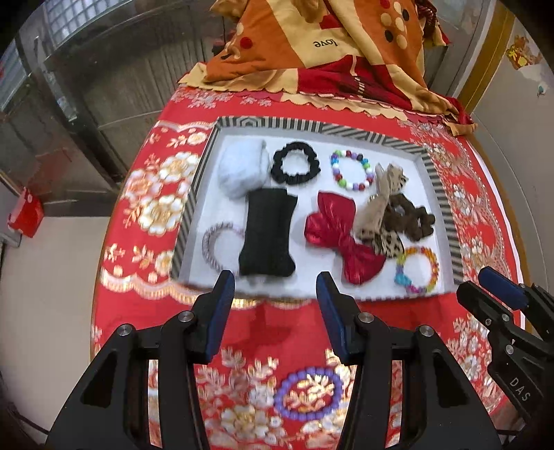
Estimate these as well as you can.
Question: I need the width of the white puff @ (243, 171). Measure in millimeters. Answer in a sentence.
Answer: The width across the white puff @ (243, 171) works out to 56 millimeters.

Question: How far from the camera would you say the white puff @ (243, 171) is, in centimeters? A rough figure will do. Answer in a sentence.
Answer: The white puff @ (243, 171) has a depth from the camera of 22 centimeters.

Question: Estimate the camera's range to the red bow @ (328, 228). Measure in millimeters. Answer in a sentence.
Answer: The depth of the red bow @ (328, 228) is 209 millimeters.

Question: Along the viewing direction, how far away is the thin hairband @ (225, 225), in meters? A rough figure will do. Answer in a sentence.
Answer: From the viewpoint of this photo, the thin hairband @ (225, 225) is 0.23 meters away.

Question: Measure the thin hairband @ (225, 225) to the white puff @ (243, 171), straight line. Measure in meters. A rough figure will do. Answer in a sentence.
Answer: The segment joining the thin hairband @ (225, 225) and the white puff @ (243, 171) has a length of 0.06 meters.

